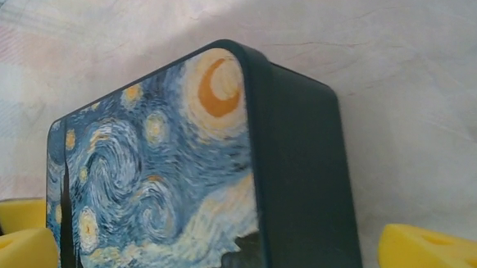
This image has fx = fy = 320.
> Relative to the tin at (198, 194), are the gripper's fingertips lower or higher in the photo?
lower
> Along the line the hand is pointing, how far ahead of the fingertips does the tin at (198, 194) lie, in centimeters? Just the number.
2.2
